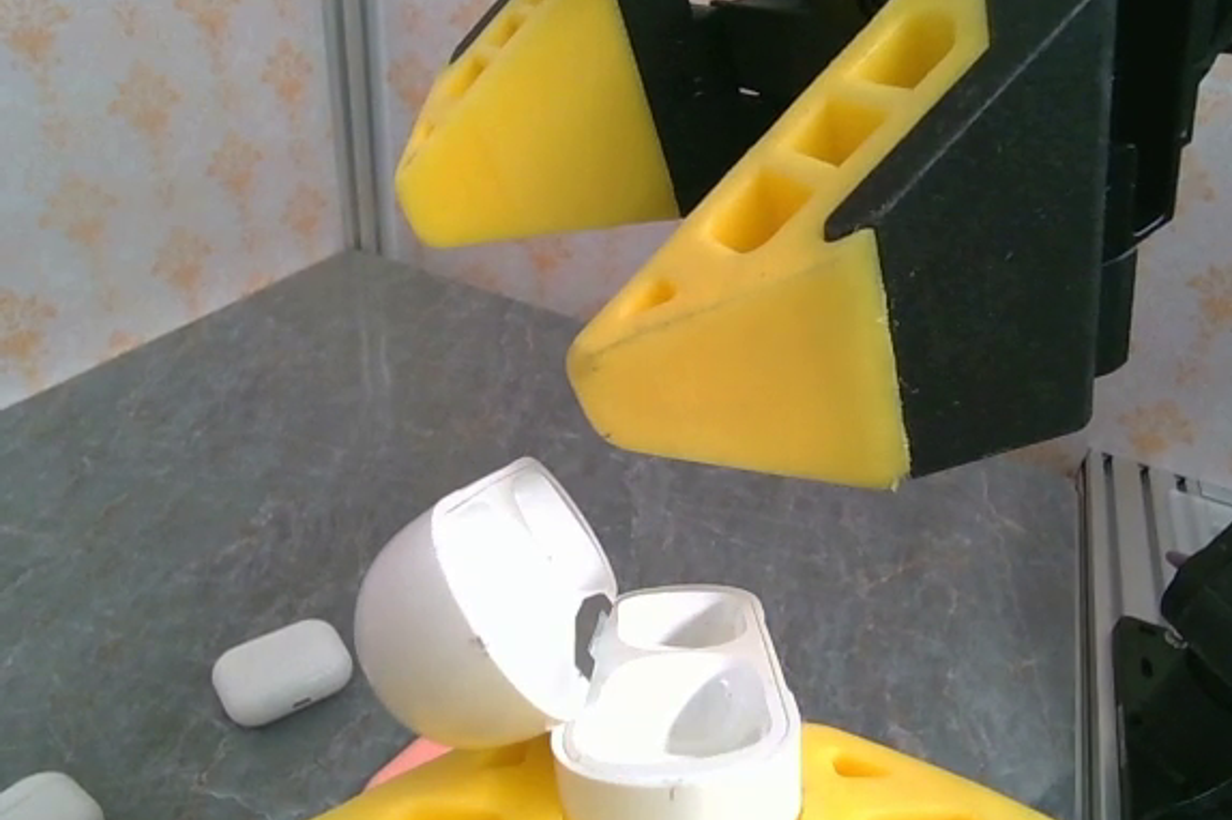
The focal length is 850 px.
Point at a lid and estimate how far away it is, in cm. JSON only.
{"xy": [462, 604], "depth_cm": 6.2}
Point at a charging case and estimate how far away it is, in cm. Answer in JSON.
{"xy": [677, 743], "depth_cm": 6.9}
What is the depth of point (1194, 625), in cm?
39.5
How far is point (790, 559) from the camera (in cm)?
55.1
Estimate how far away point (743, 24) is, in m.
0.17
